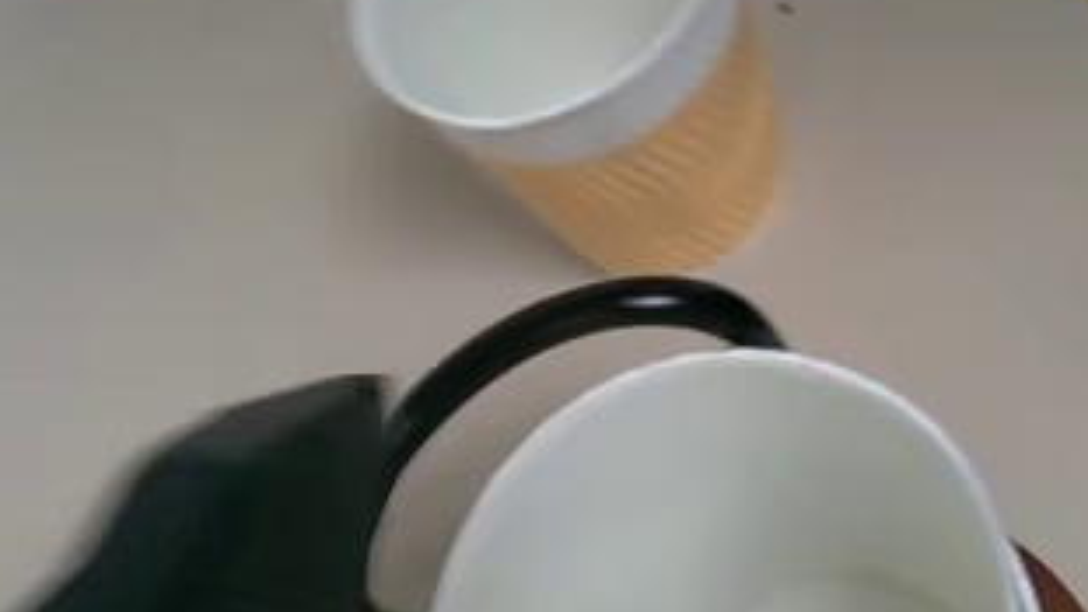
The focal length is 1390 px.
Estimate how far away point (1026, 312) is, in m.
0.276
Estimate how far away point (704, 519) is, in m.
0.223
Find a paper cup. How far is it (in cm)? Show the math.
Pixel: (547, 12)
Opposite edges: (381, 93), (741, 6)
Apparent size = √((741 − 381)² + (93 − 6)²) = 370 px
Real size ≈ 6.7 cm
Distance = focal length × real size ÷ apparent size = 1390 × 6.7 ÷ 370 = 25.2 cm
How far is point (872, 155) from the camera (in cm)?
30.0
